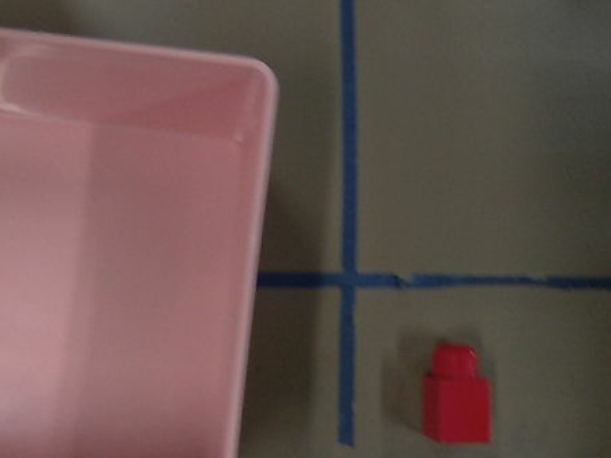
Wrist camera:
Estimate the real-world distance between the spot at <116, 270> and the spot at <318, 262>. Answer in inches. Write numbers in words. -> four inches
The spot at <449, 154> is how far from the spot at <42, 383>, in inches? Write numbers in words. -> eleven inches
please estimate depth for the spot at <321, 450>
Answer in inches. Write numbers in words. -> fourteen inches
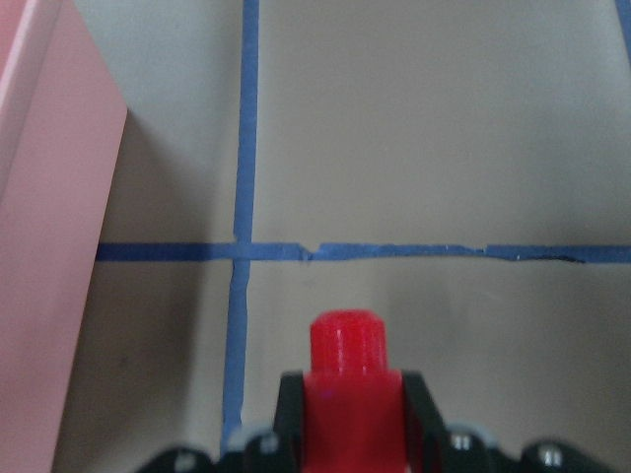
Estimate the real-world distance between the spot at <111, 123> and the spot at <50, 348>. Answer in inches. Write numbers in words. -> five inches
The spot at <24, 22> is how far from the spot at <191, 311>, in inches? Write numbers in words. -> six inches
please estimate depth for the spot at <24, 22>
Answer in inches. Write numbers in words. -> six inches
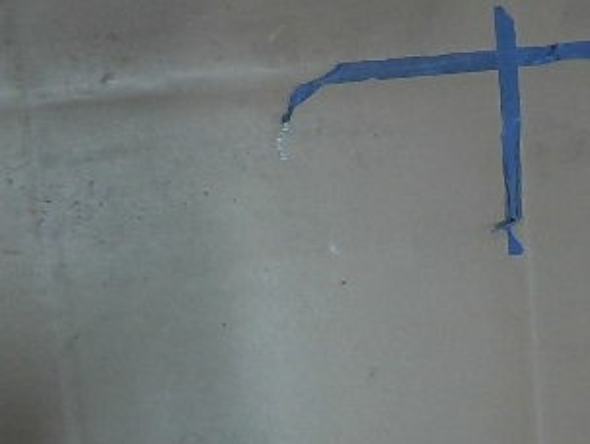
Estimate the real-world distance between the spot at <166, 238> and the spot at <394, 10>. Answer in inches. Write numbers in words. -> seven inches
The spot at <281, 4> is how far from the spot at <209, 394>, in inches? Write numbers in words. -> eight inches
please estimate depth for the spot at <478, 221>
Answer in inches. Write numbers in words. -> eighteen inches
